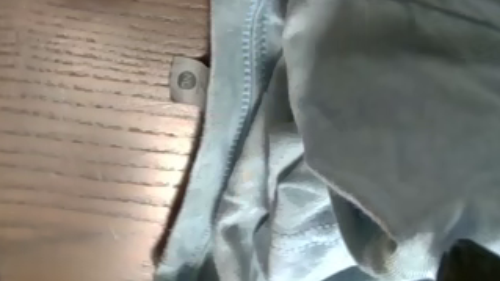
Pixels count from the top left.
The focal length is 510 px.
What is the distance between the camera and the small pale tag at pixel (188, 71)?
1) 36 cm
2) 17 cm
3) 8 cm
2)
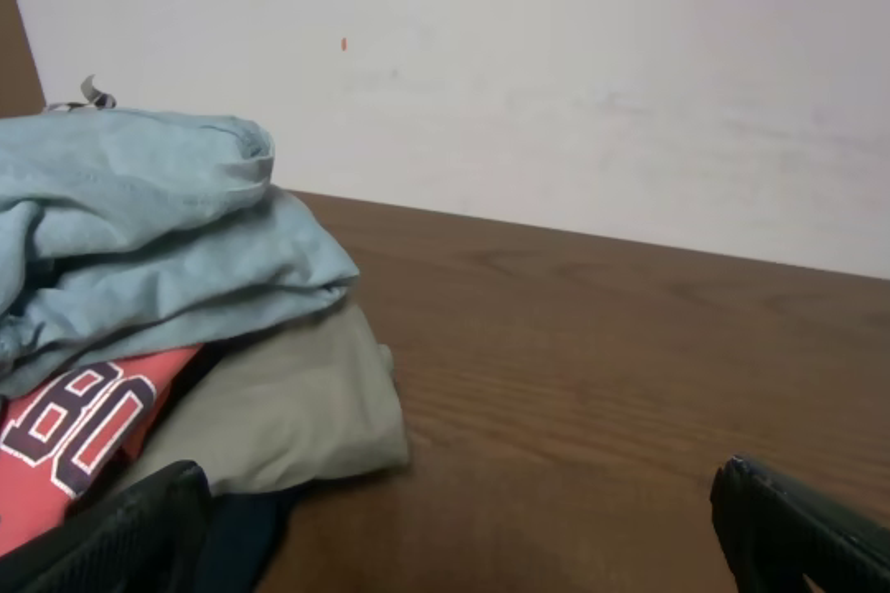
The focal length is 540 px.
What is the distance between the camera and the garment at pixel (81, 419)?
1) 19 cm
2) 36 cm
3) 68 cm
1)
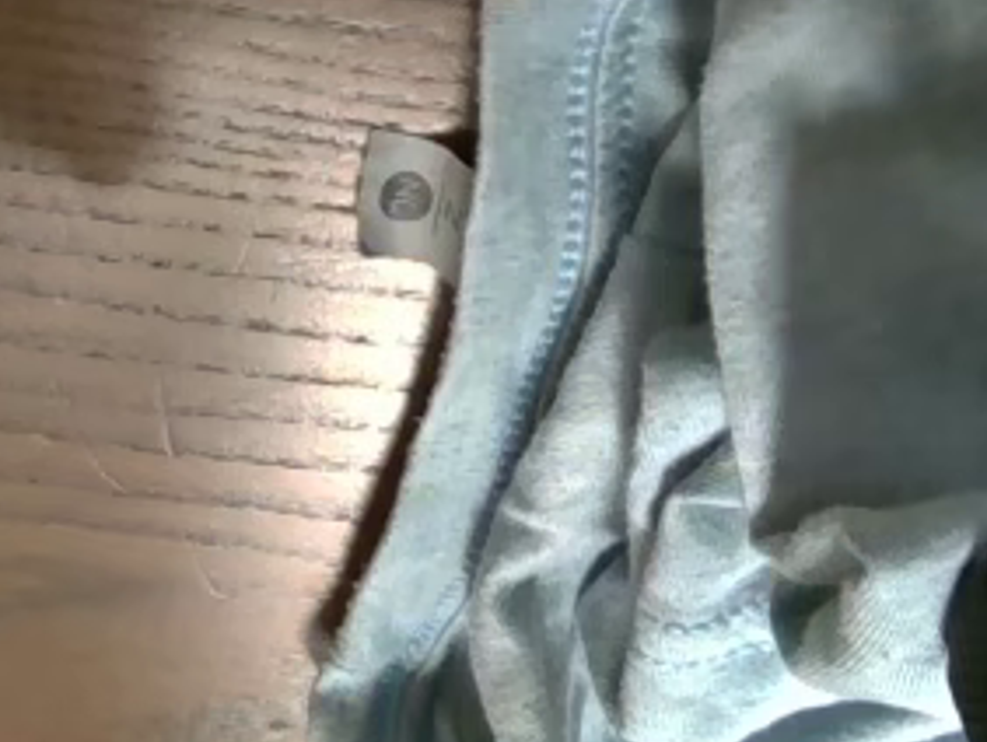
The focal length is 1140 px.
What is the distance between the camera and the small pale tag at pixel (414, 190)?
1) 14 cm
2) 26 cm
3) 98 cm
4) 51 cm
1)
